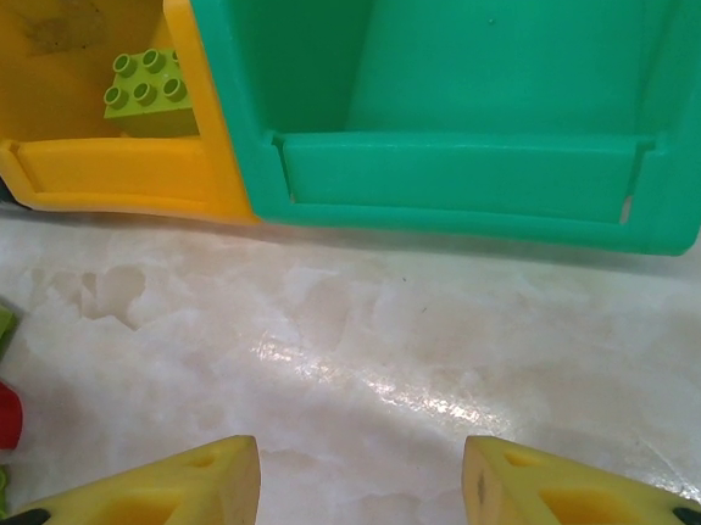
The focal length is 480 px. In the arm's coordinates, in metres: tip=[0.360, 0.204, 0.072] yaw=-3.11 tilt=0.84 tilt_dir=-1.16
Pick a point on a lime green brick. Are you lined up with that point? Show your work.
Lime green brick: at (148, 98)
Going straight down, the gripper lands at: (435, 450)
Error right in the image ≈ -0.106 m
Error up in the image ≈ 0.137 m
Image right, in the arm's axes = (cos(yaw), sin(yaw)) = (cos(-3.11), sin(-3.11)) = (-1.000, -0.032)
Image up, in the arm's axes = (-sin(yaw), cos(yaw)) = (0.032, -1.000)
Move = error right * image right + error up * image up = -0.106 * (-1.000, -0.032) + 0.137 * (0.032, -1.000) = (0.110, -0.134) m
New position = tip + move = (0.360, 0.204) + (0.110, -0.134) = (0.470, 0.070) m
Distance to move = sqrt(0.110^2 + (-0.134)^2) = 0.173 m
Lined up (within 0.02 m)? 0.173 >= 0.02, so no
